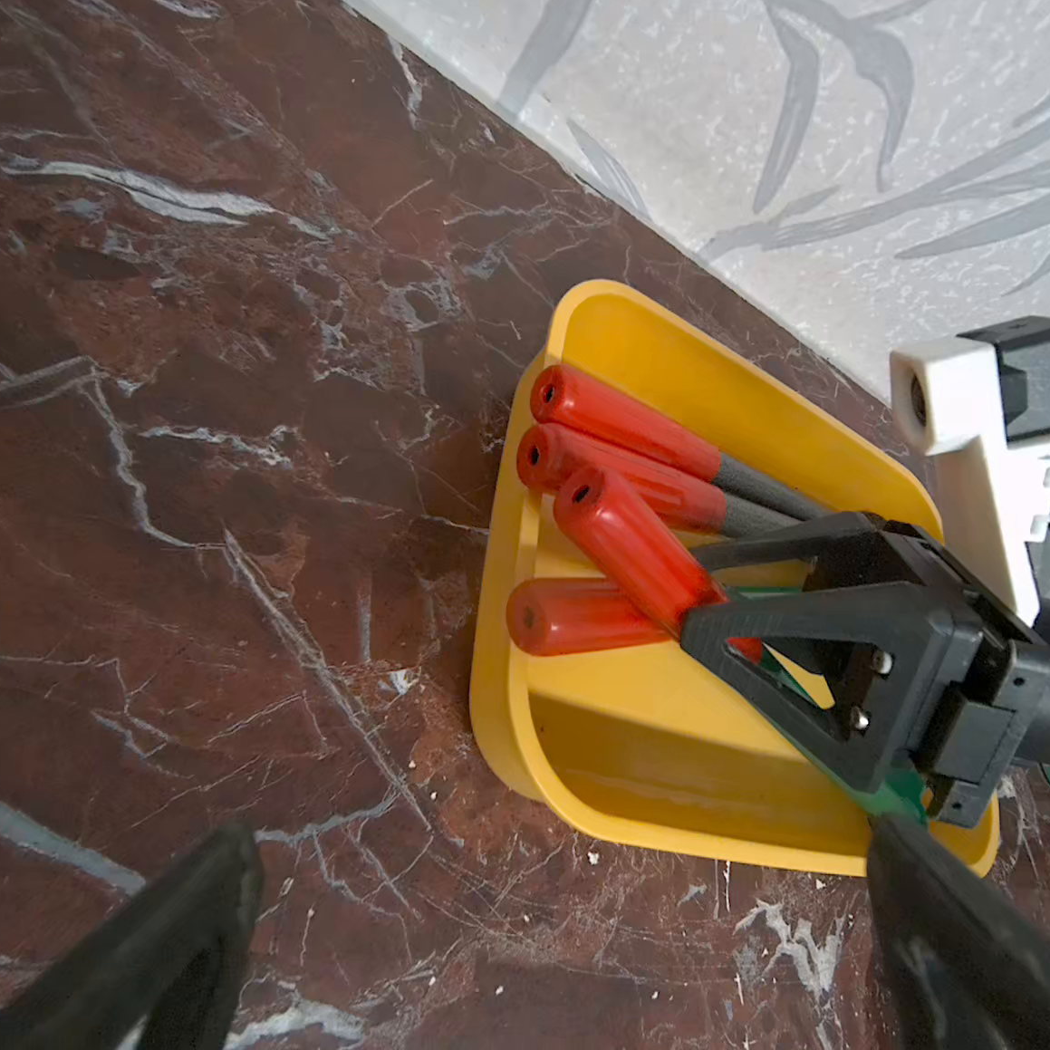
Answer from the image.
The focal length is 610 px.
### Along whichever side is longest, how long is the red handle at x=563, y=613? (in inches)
2.0 inches

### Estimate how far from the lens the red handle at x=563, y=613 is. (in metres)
0.209 metres

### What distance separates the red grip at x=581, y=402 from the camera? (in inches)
9.6 inches

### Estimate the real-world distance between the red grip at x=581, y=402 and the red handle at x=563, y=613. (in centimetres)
8.1 centimetres

